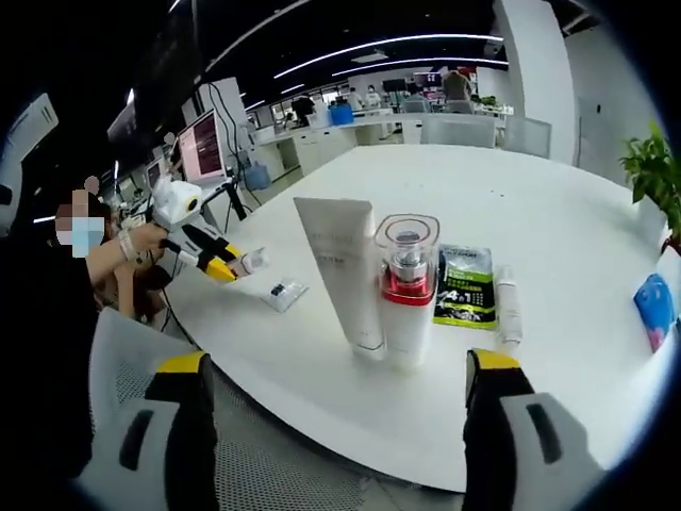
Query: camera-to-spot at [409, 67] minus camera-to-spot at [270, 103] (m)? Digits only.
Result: -0.775
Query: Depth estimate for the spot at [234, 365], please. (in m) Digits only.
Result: 0.259
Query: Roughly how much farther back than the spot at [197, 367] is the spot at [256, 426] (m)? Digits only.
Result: 0.109
